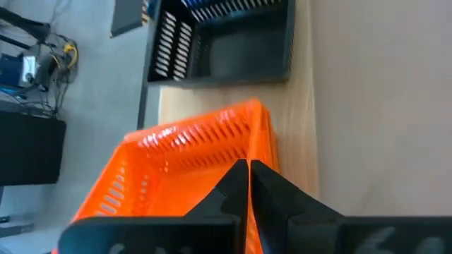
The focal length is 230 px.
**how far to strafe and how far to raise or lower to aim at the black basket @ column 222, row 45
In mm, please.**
Left: 19 mm, up: 56 mm

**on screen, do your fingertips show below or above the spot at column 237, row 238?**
Above

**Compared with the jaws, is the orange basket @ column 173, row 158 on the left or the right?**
Left

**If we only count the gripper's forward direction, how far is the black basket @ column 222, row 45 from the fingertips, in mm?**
217 mm

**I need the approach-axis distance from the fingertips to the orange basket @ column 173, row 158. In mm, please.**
115 mm

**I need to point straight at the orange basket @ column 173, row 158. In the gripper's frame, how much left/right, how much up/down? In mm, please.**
Left: 67 mm, down: 54 mm

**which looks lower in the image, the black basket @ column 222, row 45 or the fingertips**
The fingertips

